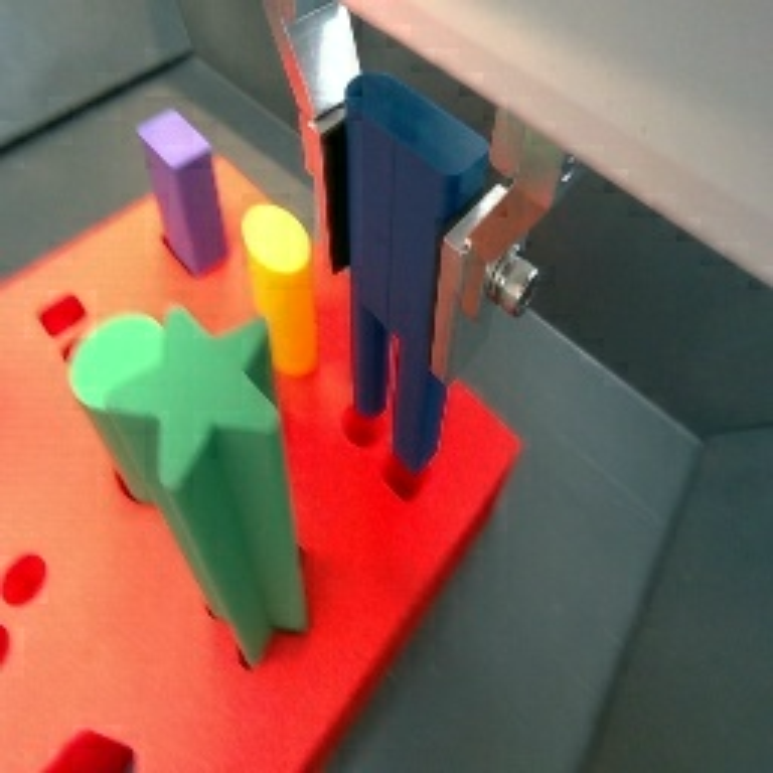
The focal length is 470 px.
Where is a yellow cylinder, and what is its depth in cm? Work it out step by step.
Location: (282, 288)
Edges: (254, 292), (312, 289)
Size in the image = √((312 - 254)² + (292 - 289)²) = 58 px
Actual size ≈ 2.4 cm
Distance = focal length × actual size / size in the image = 470 × 2.4 / 58 = 19.4 cm
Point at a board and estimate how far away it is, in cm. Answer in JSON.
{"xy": [363, 575], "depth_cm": 18.3}
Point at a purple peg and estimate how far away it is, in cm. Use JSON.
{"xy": [182, 182], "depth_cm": 21.6}
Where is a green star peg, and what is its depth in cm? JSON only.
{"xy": [188, 454], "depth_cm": 8.8}
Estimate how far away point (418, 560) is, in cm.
18.7
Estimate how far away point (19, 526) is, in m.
0.182
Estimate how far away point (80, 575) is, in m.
0.175
